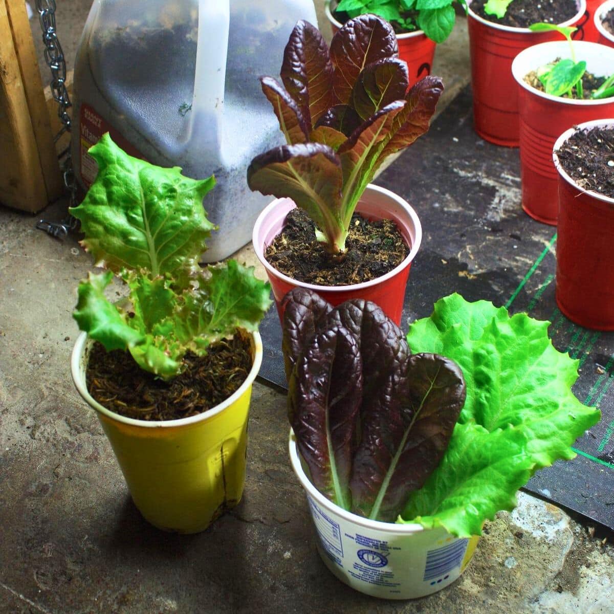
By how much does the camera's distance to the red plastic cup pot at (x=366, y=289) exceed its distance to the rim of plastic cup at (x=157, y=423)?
82 mm farther.
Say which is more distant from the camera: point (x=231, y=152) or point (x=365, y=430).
Point (x=231, y=152) is deeper.
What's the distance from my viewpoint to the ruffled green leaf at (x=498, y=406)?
558 mm or so.
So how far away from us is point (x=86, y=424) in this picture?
The camera is 676 mm from point (x=86, y=424).
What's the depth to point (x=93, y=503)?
About 633 mm.
